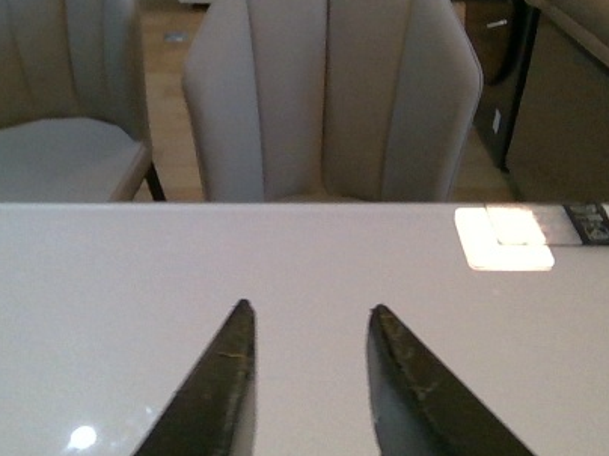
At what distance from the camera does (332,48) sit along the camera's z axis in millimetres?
1002

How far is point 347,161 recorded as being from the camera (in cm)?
110.6

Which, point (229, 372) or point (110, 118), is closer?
point (229, 372)

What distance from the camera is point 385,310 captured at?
0.334 ft

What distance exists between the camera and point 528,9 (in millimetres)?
1817

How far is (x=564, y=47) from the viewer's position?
160.0cm

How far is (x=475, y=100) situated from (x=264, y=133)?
0.36 m

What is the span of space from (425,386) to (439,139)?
0.95 metres

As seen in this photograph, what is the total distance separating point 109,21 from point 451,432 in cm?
131.4

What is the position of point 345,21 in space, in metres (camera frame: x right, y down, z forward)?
(0.068, -0.341, 0.978)

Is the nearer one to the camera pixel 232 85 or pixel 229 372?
pixel 229 372

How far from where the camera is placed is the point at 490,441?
72 mm

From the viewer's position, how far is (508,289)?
63.4 cm

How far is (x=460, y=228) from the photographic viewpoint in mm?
711

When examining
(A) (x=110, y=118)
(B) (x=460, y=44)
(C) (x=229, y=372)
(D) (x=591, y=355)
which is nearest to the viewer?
(C) (x=229, y=372)

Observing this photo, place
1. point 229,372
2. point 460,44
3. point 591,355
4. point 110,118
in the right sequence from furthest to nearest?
point 110,118
point 460,44
point 591,355
point 229,372

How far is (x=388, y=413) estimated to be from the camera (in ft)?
0.29

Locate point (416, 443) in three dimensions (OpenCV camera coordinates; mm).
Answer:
(14, 27, 79)

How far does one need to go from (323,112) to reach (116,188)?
1.647 ft

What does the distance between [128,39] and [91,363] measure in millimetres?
890

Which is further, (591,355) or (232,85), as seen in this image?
(232,85)

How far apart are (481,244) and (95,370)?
429 mm

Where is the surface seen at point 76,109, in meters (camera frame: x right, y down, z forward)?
(-0.564, -0.294, 1.432)
